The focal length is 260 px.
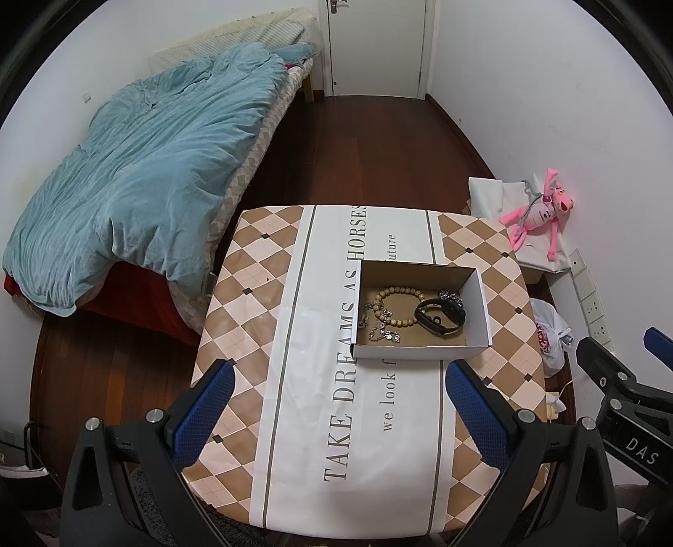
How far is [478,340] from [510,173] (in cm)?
110.7

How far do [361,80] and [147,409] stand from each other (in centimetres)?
263.9

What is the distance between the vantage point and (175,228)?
0.370m

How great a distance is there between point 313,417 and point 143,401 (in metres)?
0.827

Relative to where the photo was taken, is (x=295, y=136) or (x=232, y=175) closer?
(x=232, y=175)

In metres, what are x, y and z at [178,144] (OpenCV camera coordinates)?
(-0.346, -0.308, 0.424)

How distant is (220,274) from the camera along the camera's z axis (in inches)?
16.91

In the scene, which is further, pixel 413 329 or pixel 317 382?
pixel 413 329

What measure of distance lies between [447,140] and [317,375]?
176.4 centimetres

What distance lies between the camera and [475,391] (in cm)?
7.9

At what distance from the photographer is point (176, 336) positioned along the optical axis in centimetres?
58.1

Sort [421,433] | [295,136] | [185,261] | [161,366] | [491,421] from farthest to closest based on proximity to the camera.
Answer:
[295,136] → [161,366] → [185,261] → [421,433] → [491,421]

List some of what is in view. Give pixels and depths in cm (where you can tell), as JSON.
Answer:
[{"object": "wooden bead bracelet", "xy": [397, 305]}, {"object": "silver chain bracelet", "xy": [449, 294]}, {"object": "black wristband", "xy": [440, 316], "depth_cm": 37.4}, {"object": "open cardboard box", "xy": [480, 306], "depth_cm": 31.5}, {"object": "blue duvet", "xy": [139, 177], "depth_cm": 35.1}, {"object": "table", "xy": [295, 357], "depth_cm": 35.3}]

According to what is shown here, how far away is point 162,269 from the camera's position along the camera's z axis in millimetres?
376

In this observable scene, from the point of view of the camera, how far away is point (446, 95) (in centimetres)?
144.5

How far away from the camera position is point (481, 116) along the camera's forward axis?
3.568 feet

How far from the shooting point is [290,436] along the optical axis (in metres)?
0.297

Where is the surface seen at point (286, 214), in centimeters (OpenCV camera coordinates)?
(-10.1, -14.2, 49.3)
